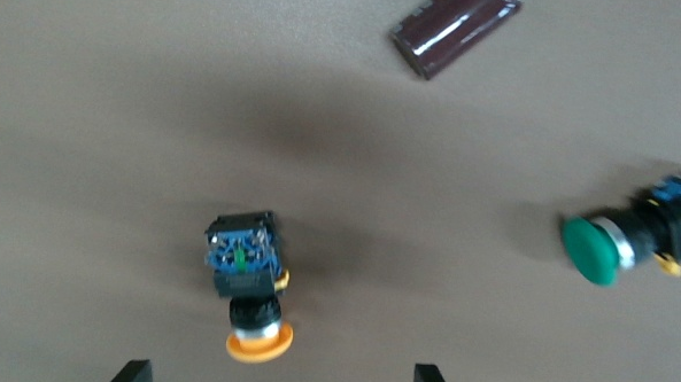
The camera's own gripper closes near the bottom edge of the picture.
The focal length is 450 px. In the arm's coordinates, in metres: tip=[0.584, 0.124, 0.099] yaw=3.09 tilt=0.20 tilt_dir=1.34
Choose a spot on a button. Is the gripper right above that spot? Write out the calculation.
Button: at (249, 290)
Where the gripper would land: (302, 258)
Gap right in the image ≈ -0.027 m
Gap up in the image ≈ -0.007 m
Image right, in the arm's axes = (cos(yaw), sin(yaw)) = (cos(3.09), sin(3.09)) = (-0.999, 0.052)
Image up, in the arm's axes = (-sin(yaw), cos(yaw)) = (-0.052, -0.999)
Move = gap right × image right + gap up × image up = -0.027 × (-0.999, 0.052) + (-0.007) × (-0.052, -0.999) = (0.027, 0.006) m
New position = tip + move = (0.584, 0.124) + (0.027, 0.006) = (0.611, 0.130) m
Distance to move = √(0.027² + 0.006²) = 0.028 m
Lined up (within 0.02 m)? 0.028 ≥ 0.02, so no
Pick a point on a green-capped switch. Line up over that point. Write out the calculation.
Green-capped switch: at (608, 243)
Where the gripper would land: (302, 258)
Gap right in the image ≈ 0.158 m
Gap up in the image ≈ 0.021 m
Image right, in the arm's axes = (cos(yaw), sin(yaw)) = (cos(3.09), sin(3.09)) = (-0.999, 0.052)
Image up, in the arm's axes = (-sin(yaw), cos(yaw)) = (-0.052, -0.999)
Move = gap right × image right + gap up × image up = 0.158 × (-0.999, 0.052) + 0.021 × (-0.052, -0.999) = (-0.159, -0.013) m
New position = tip + move = (0.584, 0.124) + (-0.159, -0.013) = (0.425, 0.111) m
Distance to move = √((-0.159)² + (-0.013)²) = 0.160 m
Already lined up (within 0.02 m)? 0.160 ≥ 0.02, so no
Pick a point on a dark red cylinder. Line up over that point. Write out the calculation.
Dark red cylinder: at (457, 16)
Where the gripper would land: (302, 258)
Gap right in the image ≈ 0.071 m
Gap up in the image ≈ 0.129 m
Image right, in the arm's axes = (cos(yaw), sin(yaw)) = (cos(3.09), sin(3.09)) = (-0.999, 0.052)
Image up, in the arm's axes = (-sin(yaw), cos(yaw)) = (-0.052, -0.999)
Move = gap right × image right + gap up × image up = 0.071 × (-0.999, 0.052) + 0.129 × (-0.052, -0.999) = (-0.078, -0.125) m
New position = tip + move = (0.584, 0.124) + (-0.078, -0.125) = (0.506, -0.001) m
Distance to move = √((-0.078)² + (-0.125)²) = 0.147 m
Already lined up (within 0.02 m)? 0.147 ≥ 0.02, so no
